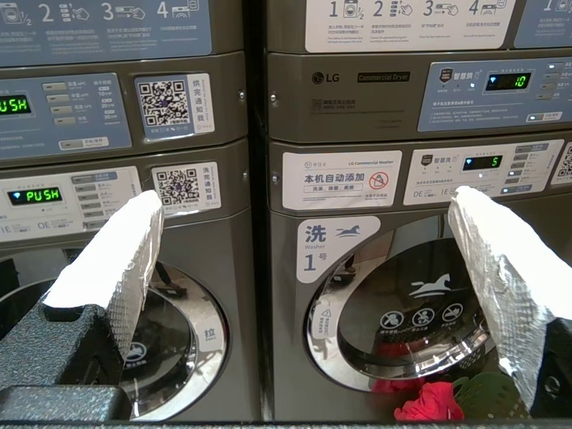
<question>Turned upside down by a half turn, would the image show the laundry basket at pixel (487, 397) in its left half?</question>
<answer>yes</answer>
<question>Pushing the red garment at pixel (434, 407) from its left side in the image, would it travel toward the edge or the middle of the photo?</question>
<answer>the edge</answer>
